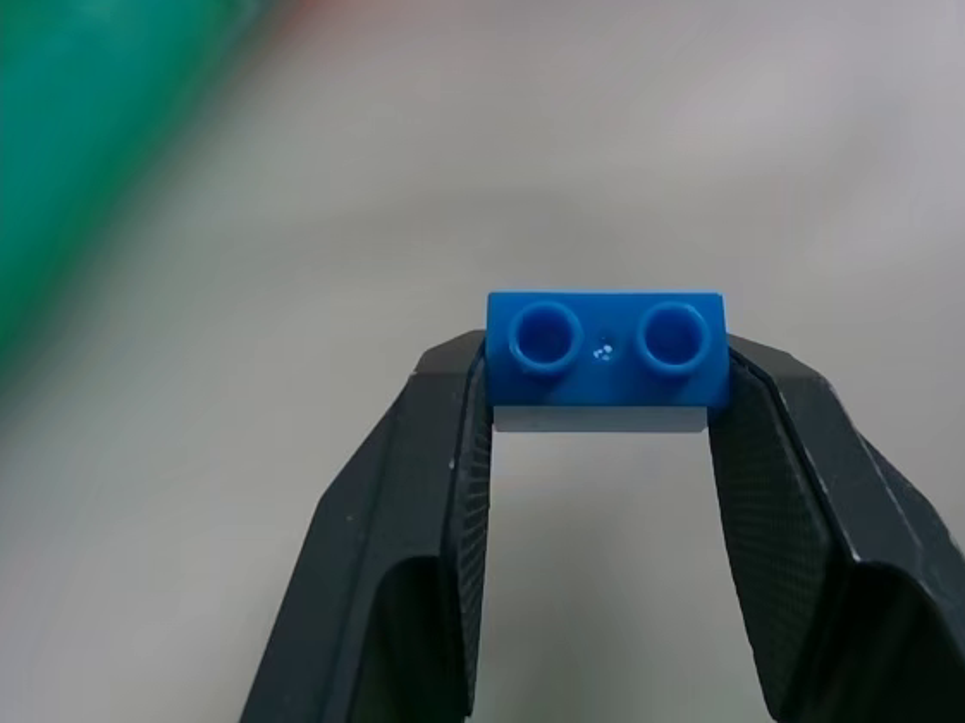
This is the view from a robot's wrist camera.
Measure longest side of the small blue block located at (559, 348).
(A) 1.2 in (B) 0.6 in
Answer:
A
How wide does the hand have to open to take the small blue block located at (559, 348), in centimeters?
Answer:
1.5 cm
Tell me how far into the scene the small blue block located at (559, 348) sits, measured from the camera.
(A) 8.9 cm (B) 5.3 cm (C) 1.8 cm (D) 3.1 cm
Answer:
A
